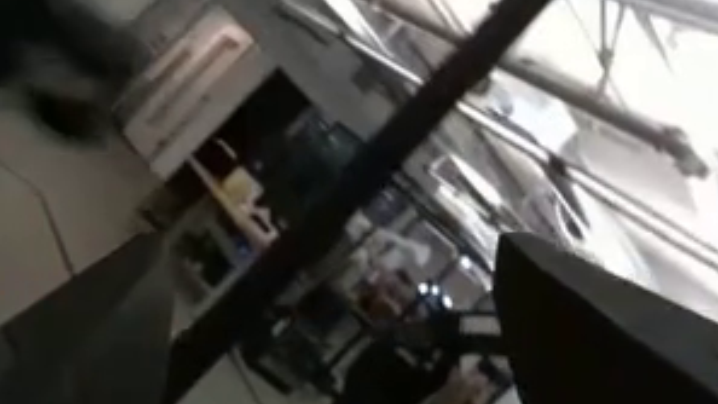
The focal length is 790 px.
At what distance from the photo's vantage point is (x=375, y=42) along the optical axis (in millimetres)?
5494

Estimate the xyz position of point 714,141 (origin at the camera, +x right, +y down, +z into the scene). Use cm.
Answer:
(191.2, -34.0, 445.9)

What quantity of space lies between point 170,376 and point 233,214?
4.572 m

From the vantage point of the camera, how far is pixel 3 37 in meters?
0.241

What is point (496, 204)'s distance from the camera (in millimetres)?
5593

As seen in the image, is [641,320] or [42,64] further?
[42,64]

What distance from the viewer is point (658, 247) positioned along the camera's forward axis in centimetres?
536.5

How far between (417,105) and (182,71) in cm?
482.7

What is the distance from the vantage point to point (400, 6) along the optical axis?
17.561 feet

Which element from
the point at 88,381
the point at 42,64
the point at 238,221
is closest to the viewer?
the point at 88,381

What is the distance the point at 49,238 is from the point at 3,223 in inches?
16.15

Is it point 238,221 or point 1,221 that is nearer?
point 1,221

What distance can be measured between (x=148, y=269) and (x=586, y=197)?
18.303ft

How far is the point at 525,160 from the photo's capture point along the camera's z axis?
5.553 m

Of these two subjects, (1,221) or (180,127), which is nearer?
(1,221)

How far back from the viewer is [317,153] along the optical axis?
531.7 centimetres

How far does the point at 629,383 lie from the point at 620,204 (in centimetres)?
550.9

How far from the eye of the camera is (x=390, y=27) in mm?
5498

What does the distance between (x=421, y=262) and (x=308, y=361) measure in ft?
3.524

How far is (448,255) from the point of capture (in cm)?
558.7

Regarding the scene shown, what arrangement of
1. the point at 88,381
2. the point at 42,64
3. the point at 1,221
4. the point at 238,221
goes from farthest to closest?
the point at 238,221 → the point at 1,221 → the point at 42,64 → the point at 88,381

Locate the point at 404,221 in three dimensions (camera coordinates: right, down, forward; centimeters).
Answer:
(30.5, 12.6, 561.7)

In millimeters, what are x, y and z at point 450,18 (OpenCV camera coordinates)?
(595, -1218, 5183)
